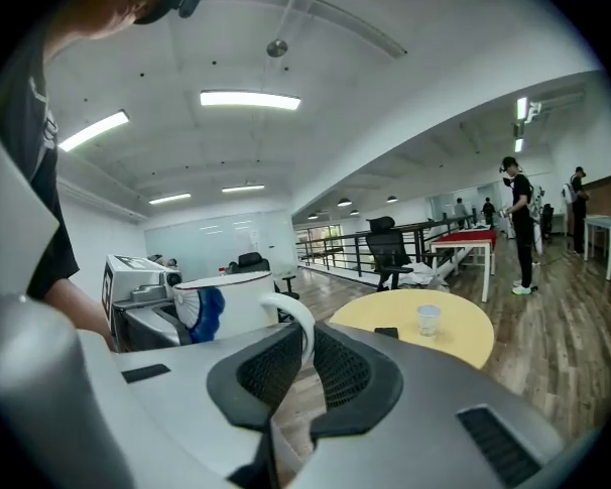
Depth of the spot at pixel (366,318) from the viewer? approx. 0.55 m
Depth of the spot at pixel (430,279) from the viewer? approx. 1.00 m
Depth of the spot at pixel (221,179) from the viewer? approx. 4.62 m
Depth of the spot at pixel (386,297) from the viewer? approx. 0.68 m
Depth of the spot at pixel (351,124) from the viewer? approx. 2.35 m
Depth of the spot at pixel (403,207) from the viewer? approx. 5.81 m
